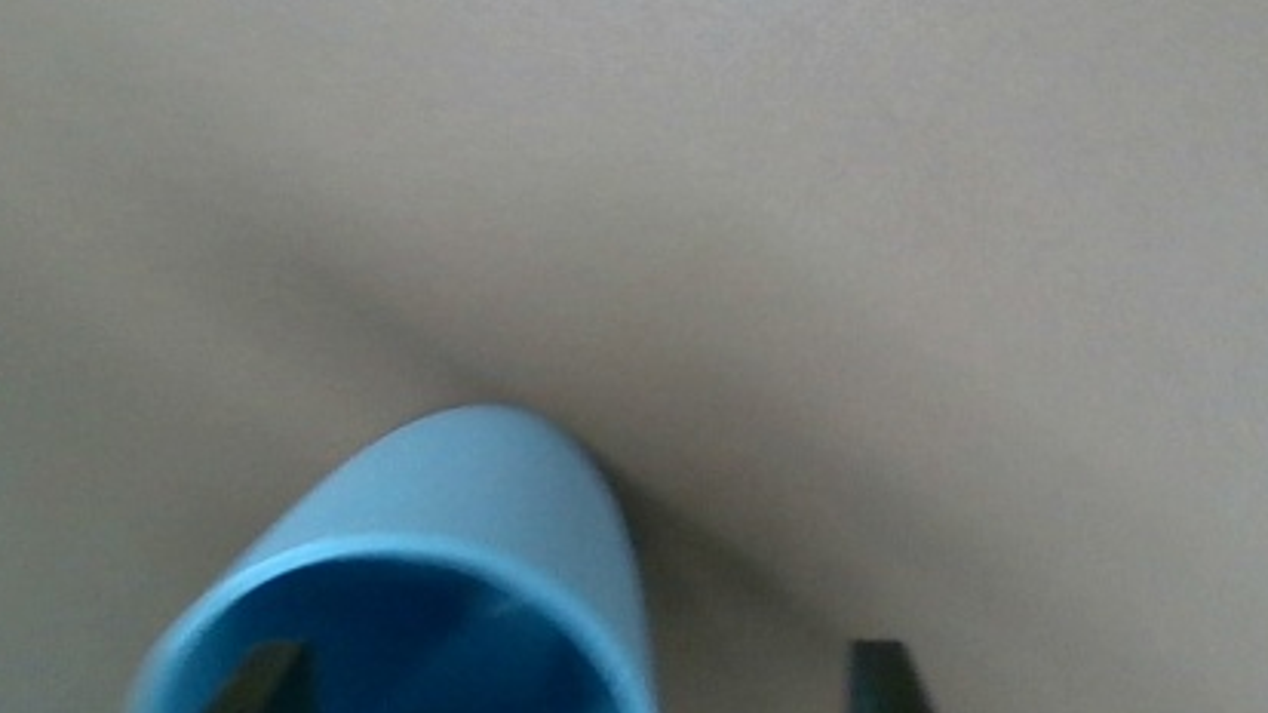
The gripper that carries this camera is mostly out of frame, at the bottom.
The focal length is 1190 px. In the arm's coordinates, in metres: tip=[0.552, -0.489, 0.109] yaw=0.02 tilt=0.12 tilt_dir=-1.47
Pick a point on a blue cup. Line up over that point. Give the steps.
Blue cup: pixel (465, 699)
Where the gripper would land: (593, 532)
Error right in the image: about -0.026 m
Error up in the image: about -0.036 m
Image right, in the arm's axes = (cos(yaw), sin(yaw)) = (cos(0.02), sin(0.02)) = (1.000, 0.020)
Image up, in the arm's axes = (-sin(yaw), cos(yaw)) = (-0.020, 1.000)
Move = error right * image right + error up * image up = -0.026 * (1.000, 0.020) + (-0.036) * (-0.020, 1.000) = (-0.025, -0.037) m
Goal = tip + move = (0.552, -0.489) + (-0.025, -0.037) = (0.527, -0.526) m
Length of the move = sqrt((-0.025)^2 + (-0.037)^2) = 0.045 m
Lined up to begin with (within 0.02 m)? 0.045 >= 0.02, so no
